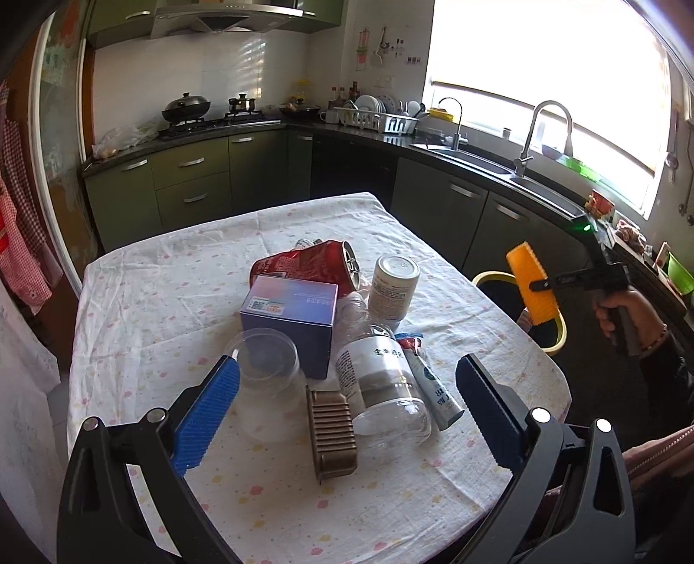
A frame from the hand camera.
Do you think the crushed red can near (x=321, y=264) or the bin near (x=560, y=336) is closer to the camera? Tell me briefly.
The crushed red can, I think.
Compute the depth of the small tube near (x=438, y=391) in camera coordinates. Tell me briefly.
That's 21.6 centimetres.
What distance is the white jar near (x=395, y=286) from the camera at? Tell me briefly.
Approximately 25.6 centimetres.
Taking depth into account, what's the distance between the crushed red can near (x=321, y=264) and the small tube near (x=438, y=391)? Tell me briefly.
Around 16.1 centimetres.
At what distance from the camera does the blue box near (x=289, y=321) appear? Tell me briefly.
Approximately 20.3 centimetres.
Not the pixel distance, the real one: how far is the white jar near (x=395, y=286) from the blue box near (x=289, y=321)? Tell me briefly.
Around 10.9 centimetres.
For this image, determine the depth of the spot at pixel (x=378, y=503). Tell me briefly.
16.0 centimetres or so.
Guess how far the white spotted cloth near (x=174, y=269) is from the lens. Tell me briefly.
I'd say 35.3 centimetres.
